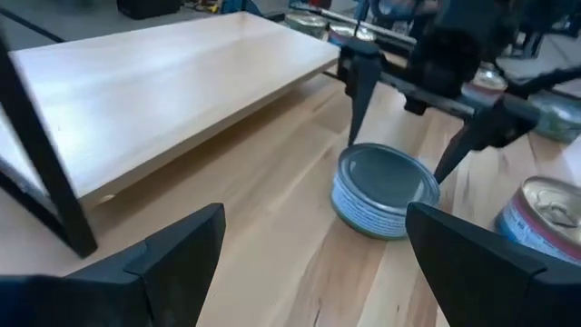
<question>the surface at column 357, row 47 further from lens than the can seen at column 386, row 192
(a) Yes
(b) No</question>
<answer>a</answer>
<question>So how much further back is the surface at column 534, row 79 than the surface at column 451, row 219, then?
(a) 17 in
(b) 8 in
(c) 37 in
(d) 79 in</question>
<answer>a</answer>
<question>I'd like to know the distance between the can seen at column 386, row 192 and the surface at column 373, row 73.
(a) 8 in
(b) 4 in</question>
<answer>b</answer>
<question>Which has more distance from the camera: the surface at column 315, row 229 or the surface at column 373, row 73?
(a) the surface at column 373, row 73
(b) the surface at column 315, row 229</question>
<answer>a</answer>
